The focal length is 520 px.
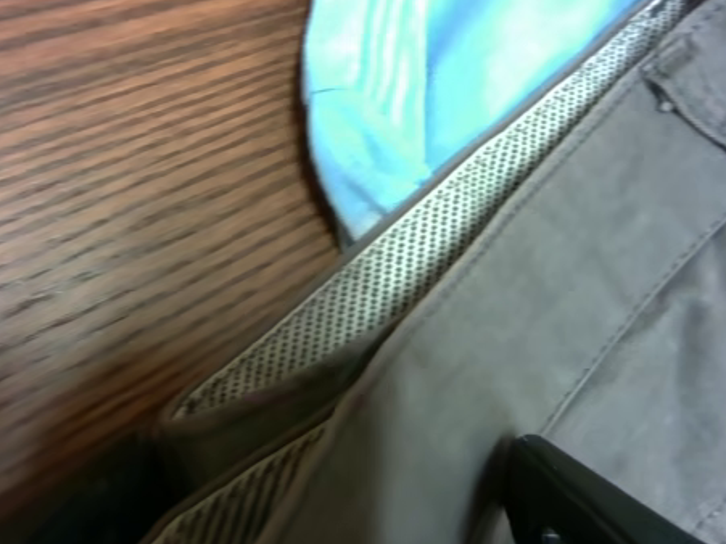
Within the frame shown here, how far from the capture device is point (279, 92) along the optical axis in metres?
0.12

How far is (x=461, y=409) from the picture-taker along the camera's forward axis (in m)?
0.10

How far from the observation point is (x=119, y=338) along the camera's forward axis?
98mm

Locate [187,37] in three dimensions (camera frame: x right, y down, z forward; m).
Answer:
(-0.039, -0.052, 0.113)

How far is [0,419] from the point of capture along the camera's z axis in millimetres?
87

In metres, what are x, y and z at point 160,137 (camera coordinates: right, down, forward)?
(-0.043, -0.028, 0.107)

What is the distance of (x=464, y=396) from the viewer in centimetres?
9.6

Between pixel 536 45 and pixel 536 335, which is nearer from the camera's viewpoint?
pixel 536 335

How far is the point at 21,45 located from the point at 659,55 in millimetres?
133

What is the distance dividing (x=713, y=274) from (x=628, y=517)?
74 millimetres

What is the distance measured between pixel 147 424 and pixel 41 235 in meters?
0.04

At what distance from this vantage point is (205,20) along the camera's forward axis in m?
0.12

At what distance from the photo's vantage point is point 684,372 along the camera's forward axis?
0.12 metres

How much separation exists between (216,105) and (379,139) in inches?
1.46

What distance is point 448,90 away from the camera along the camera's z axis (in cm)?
12.2

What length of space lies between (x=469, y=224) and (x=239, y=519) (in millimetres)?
70

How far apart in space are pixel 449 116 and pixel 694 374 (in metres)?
0.08

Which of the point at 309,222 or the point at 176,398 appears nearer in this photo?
the point at 176,398

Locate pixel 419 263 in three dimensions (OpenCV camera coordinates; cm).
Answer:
(1.1, -0.2, 10.5)

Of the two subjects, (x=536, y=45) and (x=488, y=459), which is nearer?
(x=488, y=459)

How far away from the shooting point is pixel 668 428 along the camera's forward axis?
114 millimetres
